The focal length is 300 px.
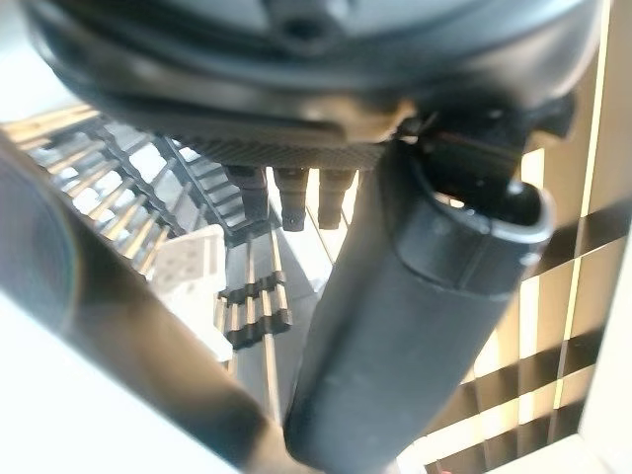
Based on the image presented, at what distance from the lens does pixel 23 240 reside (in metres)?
0.066

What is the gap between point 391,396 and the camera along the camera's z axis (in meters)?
0.068

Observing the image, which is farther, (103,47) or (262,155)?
(262,155)

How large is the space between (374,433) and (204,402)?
2.21 inches

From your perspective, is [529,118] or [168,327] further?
[168,327]

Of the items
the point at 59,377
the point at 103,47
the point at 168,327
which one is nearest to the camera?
the point at 103,47

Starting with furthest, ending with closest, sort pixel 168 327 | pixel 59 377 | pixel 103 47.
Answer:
pixel 168 327 > pixel 59 377 > pixel 103 47

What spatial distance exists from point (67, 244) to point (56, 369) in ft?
0.091

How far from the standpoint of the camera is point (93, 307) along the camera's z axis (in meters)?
0.064

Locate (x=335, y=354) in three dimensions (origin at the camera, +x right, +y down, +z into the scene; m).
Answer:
(0.001, 0.024, 0.068)

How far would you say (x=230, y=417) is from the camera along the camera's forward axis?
106mm

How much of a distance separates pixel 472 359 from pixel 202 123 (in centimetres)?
7.1

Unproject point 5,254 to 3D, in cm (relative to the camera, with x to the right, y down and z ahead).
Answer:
(-6.9, 0.1, 6.3)

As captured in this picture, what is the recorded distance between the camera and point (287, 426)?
3.79 inches

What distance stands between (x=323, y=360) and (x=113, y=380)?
0.167 ft

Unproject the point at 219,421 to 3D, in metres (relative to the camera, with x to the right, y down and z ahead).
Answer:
(-0.037, 0.057, 0.100)

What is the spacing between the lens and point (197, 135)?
0.061 metres

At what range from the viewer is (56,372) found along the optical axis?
6.5 cm

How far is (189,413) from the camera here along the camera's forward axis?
0.091m

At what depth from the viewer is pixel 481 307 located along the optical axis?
0.176 ft

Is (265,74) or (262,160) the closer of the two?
(265,74)
